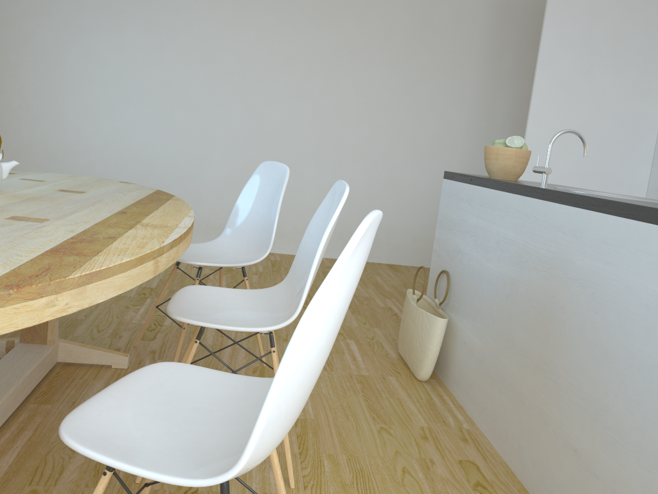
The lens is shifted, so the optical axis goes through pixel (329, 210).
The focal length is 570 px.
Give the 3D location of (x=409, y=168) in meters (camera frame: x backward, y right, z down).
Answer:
(-5.16, 0.73, -0.38)

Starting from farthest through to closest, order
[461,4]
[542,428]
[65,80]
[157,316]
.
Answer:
1. [461,4]
2. [65,80]
3. [157,316]
4. [542,428]

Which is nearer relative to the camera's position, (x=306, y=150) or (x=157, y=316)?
(x=157, y=316)

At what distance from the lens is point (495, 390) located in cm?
209

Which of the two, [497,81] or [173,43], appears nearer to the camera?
[173,43]

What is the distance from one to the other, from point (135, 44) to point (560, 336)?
4173mm

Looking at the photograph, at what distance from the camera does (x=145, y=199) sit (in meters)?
2.09

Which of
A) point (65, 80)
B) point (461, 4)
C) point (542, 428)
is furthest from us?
point (461, 4)

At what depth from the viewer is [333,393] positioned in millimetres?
2344

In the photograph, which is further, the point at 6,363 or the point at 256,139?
the point at 256,139

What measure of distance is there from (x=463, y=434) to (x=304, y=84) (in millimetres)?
3488

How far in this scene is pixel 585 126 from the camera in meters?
3.89

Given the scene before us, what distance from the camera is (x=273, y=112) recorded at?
4939mm

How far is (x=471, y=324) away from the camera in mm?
2361

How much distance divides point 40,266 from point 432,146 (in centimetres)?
445

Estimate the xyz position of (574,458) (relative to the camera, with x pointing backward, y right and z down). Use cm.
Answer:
(-159, 68, 69)

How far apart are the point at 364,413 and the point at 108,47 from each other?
3822 mm

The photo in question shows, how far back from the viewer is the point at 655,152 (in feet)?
13.0

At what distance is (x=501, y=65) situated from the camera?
5.15 metres

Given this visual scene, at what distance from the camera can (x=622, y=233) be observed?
4.88 feet

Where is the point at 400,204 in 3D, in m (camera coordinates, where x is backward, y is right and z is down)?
(-5.19, 0.65, -0.06)

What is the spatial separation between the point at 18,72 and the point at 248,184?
304cm

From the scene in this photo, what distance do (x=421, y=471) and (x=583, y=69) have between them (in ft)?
9.97
